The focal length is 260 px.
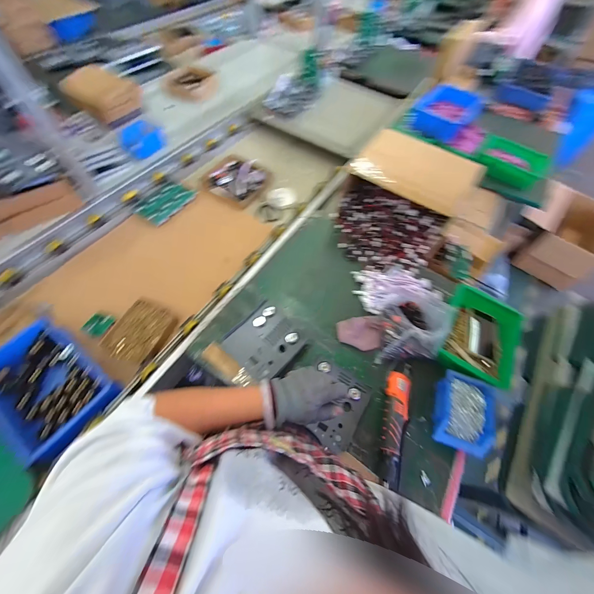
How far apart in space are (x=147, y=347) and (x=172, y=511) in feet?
2.013

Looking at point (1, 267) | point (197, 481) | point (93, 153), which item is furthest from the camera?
point (93, 153)

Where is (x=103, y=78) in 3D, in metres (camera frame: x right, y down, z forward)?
(-0.842, -0.952, 1.122)

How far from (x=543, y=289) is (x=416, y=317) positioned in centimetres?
163.1

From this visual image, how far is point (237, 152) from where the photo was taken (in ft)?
3.762

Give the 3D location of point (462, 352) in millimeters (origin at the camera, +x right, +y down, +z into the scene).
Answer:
(433, 145, 672)

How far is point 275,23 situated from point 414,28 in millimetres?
935

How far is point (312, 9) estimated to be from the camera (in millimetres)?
1634

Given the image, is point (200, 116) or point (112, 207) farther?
point (200, 116)

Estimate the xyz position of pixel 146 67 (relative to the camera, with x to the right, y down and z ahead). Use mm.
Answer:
(-762, -1158, 1301)

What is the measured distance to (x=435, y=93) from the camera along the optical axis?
1.088 m

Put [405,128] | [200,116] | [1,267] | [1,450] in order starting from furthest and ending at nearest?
[200,116], [405,128], [1,267], [1,450]

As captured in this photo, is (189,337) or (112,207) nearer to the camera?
(189,337)

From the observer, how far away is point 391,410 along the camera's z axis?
0.598 metres

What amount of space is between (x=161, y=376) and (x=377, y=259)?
2.344 feet

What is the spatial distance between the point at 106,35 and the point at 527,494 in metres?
3.171

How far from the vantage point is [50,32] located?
1.486m

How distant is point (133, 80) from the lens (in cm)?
119.9

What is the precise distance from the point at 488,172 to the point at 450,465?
1045mm

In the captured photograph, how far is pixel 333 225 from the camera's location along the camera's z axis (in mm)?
910

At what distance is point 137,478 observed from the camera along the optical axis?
0.664ft

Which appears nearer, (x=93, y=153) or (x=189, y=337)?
(x=189, y=337)

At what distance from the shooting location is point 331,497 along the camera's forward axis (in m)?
0.262
